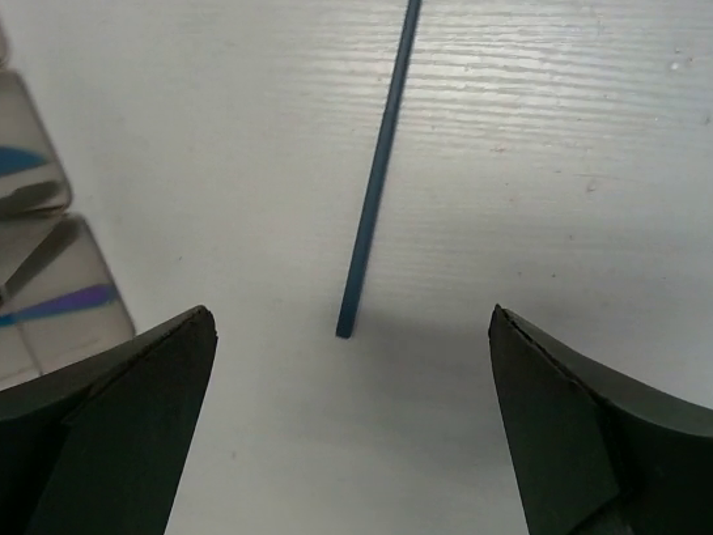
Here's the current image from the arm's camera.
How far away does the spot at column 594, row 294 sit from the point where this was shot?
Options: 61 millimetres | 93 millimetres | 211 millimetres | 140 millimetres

211 millimetres

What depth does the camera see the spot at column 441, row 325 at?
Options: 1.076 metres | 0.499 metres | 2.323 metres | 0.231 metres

0.231 metres

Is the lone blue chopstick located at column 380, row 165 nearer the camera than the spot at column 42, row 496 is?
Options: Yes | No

No

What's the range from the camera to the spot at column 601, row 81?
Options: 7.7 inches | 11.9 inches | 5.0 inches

7.7 inches

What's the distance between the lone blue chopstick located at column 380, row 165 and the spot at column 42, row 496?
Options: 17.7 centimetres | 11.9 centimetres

17.7 centimetres

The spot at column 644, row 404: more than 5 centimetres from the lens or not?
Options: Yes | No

Yes

